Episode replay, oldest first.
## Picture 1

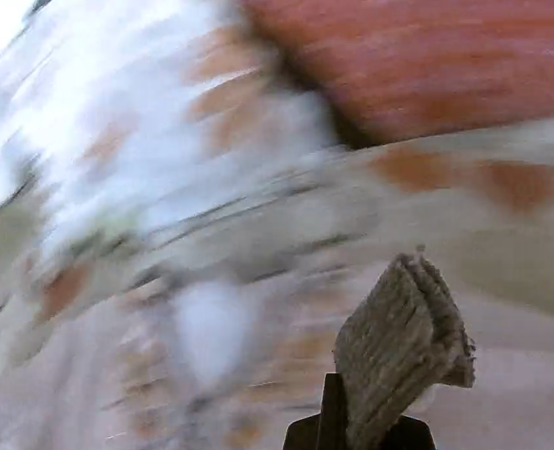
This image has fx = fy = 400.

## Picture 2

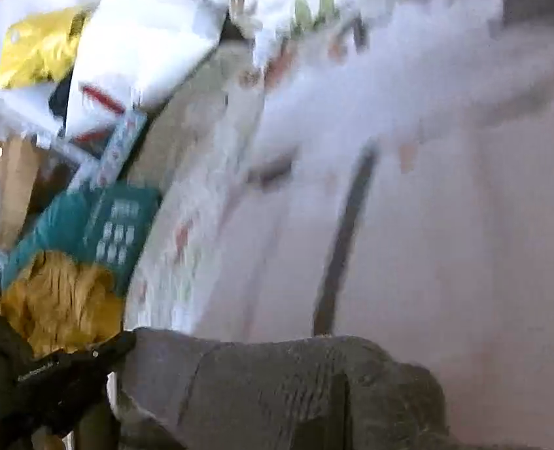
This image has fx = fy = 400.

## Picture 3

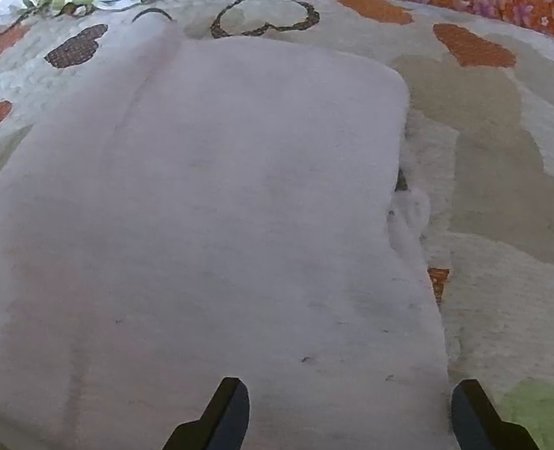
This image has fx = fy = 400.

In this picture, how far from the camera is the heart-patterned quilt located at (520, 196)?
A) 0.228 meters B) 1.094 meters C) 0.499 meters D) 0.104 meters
A) 0.228 meters
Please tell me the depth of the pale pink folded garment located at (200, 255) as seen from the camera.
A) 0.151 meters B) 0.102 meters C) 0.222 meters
A) 0.151 meters
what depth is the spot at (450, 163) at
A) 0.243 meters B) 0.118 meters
A) 0.243 meters
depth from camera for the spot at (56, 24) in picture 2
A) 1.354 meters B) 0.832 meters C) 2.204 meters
B) 0.832 meters
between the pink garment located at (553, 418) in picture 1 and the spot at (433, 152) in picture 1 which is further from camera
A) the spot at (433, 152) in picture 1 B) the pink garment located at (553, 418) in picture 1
A) the spot at (433, 152) in picture 1
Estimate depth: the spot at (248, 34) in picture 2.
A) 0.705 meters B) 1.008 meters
A) 0.705 meters
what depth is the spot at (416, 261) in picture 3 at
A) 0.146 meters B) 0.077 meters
A) 0.146 meters
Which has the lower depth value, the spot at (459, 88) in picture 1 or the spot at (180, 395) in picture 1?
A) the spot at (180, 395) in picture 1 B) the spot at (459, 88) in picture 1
A) the spot at (180, 395) in picture 1
